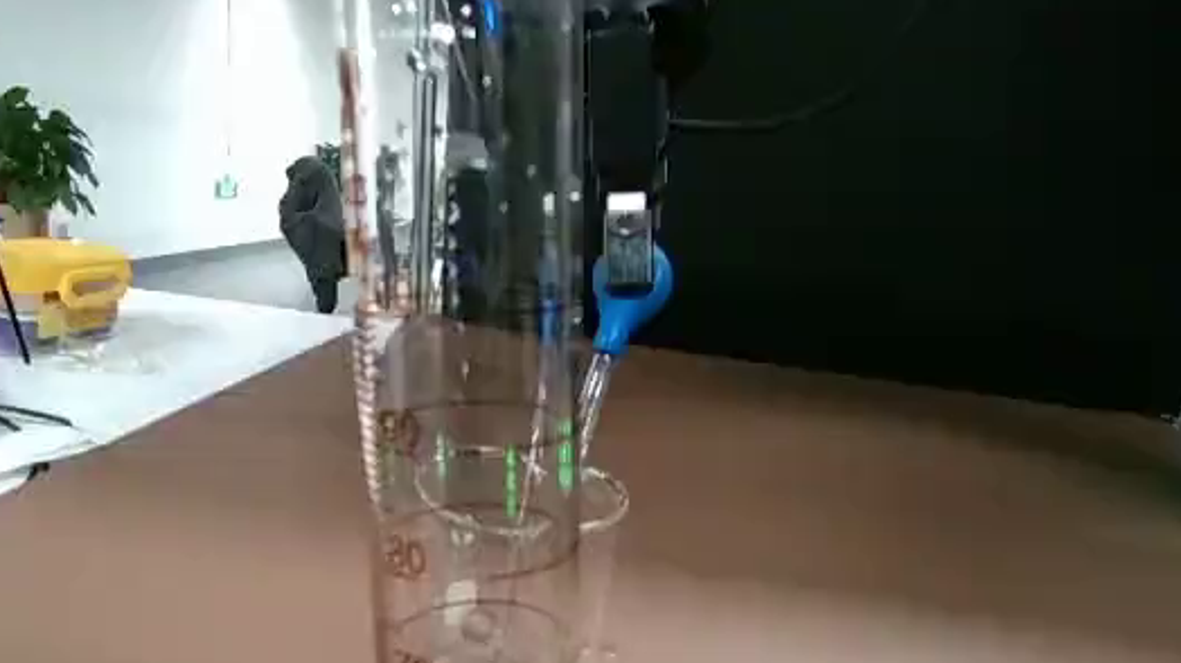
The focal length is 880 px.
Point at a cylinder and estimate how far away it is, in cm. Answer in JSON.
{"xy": [460, 55], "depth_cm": 9.1}
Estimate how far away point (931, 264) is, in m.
1.19
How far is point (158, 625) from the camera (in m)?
0.43
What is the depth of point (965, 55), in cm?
110.5
